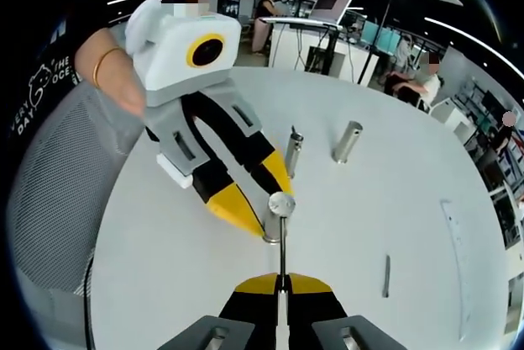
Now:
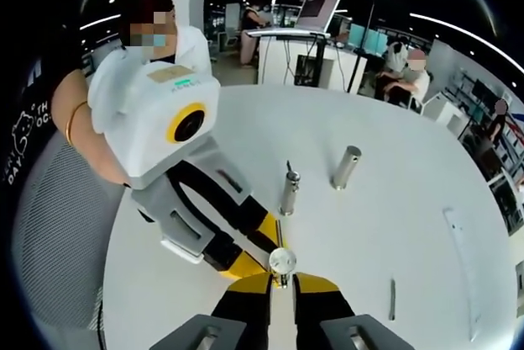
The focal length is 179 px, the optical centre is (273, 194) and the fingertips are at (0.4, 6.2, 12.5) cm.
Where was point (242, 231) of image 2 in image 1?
[246, 167]
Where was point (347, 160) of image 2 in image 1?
[349, 133]
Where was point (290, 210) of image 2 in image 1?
[292, 175]
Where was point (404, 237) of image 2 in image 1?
[400, 217]
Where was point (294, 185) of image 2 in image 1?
[297, 145]
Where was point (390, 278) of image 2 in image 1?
[385, 253]
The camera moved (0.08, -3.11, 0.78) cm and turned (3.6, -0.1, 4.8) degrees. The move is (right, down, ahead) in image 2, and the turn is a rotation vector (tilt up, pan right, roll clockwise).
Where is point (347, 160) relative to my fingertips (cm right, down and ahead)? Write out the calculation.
Match in image 1: (349, 133)
Lens distortion: too large to triangulate
Depth by eye ≈ 20.0 cm
Right of the camera ≈ 8.9 cm
Down from the camera ≈ -4.2 cm
Offset = (right, down, depth) - fingertips = (8.9, -4.2, 20.0) - (0.4, 6.2, 12.5) = (8.5, -10.4, 7.5) cm
Between the fingers? no
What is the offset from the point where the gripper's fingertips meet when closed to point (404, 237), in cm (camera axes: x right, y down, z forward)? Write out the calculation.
Match in image 1: (400, 217)
Lens distortion: too large to triangulate
Depth by eye ≈ 20.0 cm
Right of the camera ≈ 18.6 cm
Down from the camera ≈ 6.1 cm
Offset = (right, down, depth) - fingertips = (18.6, 6.1, 20.0) - (0.4, 6.2, 12.5) = (18.2, -0.1, 7.5) cm
Between the fingers? no
